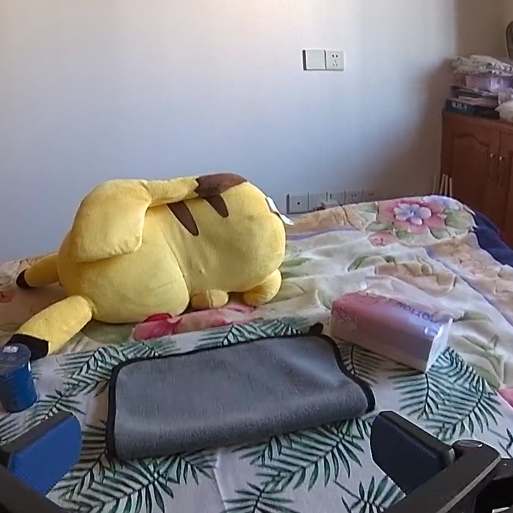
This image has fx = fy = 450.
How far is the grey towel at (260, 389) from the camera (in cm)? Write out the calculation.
Physical span ≈ 28.6 cm
Endpoints: (109, 415), (350, 375)
Span in the image = √((350 - 109)² + (415 - 375)²) = 244 px
Depth = focal length · physical span / span in the image = 450 · 28.6 / 244 = 52.7 cm
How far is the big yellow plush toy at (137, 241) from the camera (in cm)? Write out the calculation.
Physical span ≈ 22.1 cm
Endpoints: (123, 180), (155, 313)
Span in the image = √((155 - 123)² + (313 - 180)²) = 137 px
Depth = focal length · physical span / span in the image = 450 · 22.1 / 137 = 72.6 cm
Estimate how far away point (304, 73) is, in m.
1.561
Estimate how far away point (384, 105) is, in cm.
166.5
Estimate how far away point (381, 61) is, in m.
1.572
